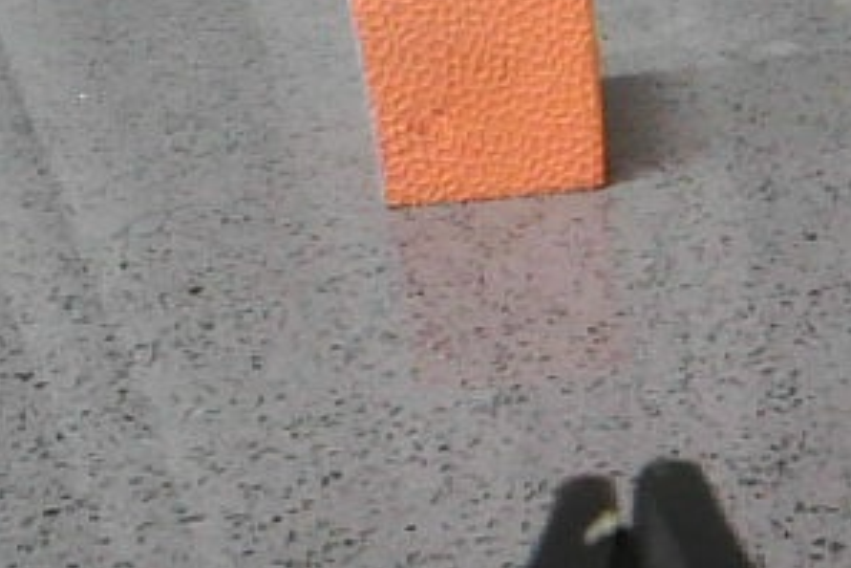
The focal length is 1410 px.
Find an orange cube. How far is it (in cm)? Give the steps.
Position in the image: (471, 7)
Opposite edges: (365, 68), (596, 45)
Size in pixels = sqrt((596 - 365)^2 + (68 - 45)^2) = 232 px
True size: about 5.8 cm
Depth = focal length * true size / size in pixels = 1410 * 5.8 / 232 = 35.2 cm
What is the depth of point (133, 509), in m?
0.264
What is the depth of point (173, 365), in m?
0.308
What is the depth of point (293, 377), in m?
0.301
